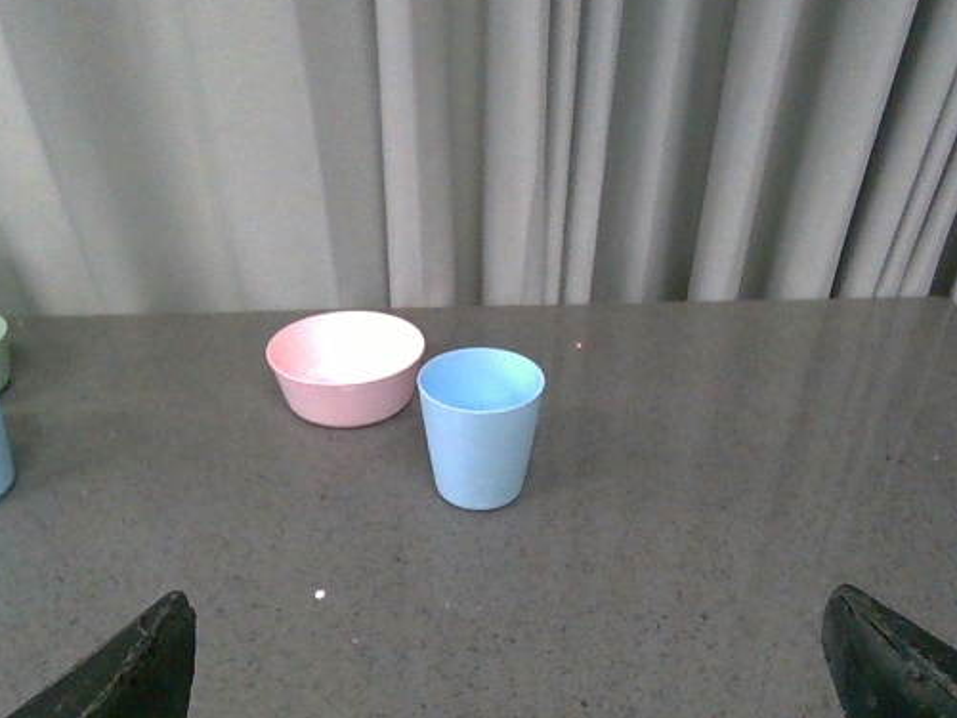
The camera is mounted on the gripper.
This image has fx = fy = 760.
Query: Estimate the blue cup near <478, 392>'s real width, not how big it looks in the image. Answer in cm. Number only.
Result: 6.4
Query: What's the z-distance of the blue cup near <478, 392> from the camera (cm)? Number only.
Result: 50.1
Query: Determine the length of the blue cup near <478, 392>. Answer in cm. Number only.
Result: 10.4
